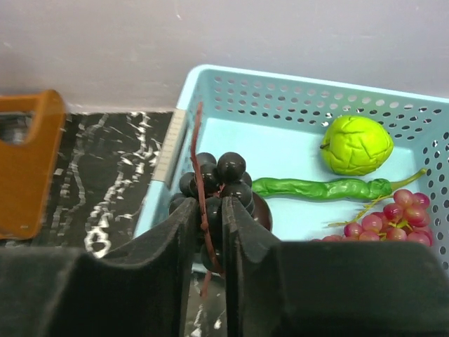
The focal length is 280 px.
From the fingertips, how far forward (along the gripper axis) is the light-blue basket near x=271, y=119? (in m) 0.188 metres
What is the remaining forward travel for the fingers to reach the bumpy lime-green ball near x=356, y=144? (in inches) 4.5 inches
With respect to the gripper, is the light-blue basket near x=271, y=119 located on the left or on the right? right
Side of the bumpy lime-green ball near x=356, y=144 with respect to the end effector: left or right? right
